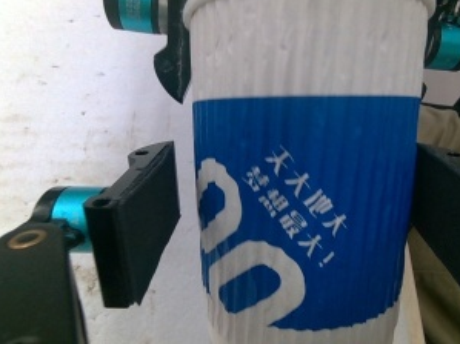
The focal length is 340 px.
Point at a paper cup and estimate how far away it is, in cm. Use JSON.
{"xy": [306, 40], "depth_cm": 5.8}
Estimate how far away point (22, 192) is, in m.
0.197
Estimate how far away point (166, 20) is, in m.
0.099
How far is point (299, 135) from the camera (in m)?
0.061
